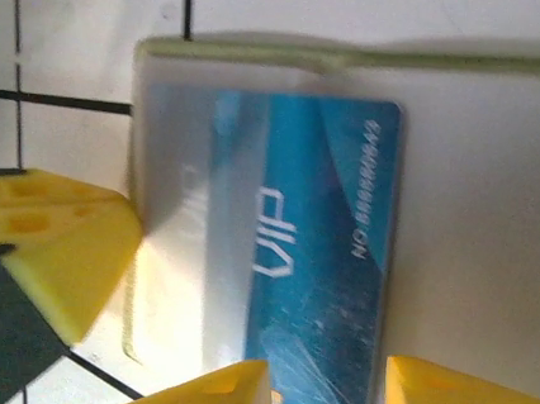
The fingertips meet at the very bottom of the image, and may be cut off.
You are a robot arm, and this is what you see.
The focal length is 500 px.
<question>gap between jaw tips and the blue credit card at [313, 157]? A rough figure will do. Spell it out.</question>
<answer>five centimetres</answer>
